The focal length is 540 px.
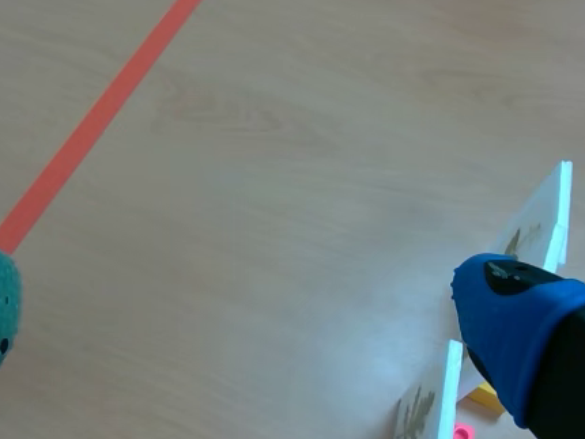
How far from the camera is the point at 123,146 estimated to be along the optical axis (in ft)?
1.302

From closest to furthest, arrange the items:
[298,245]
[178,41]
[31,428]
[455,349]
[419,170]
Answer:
[455,349]
[31,428]
[298,245]
[419,170]
[178,41]

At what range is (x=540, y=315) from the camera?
8.8 cm

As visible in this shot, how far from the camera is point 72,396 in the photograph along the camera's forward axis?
29.4cm

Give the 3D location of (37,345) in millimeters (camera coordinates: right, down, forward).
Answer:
(-152, 75, 309)

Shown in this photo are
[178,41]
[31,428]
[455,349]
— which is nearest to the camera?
[455,349]

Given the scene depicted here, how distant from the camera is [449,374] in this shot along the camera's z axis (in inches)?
8.44

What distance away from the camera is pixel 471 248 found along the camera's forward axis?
363 mm

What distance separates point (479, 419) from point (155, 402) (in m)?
0.185

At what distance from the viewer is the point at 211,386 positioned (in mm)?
301

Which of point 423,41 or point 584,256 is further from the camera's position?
point 423,41

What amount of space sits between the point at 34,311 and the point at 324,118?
0.818ft

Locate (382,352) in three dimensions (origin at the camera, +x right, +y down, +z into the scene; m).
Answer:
(0.055, 0.081, 0.318)

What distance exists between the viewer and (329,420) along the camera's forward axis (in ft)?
0.961

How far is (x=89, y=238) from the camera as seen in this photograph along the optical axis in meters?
0.352

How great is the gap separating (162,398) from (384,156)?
23.3 centimetres

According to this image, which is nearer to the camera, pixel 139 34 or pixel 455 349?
pixel 455 349

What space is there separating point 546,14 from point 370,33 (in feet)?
0.566

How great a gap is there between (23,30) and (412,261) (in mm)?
379

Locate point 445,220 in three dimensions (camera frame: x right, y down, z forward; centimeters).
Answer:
(10.7, 0.1, 37.5)

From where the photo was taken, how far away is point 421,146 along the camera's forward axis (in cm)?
41.2

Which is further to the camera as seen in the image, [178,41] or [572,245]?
[178,41]

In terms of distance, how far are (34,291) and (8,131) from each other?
0.142 m
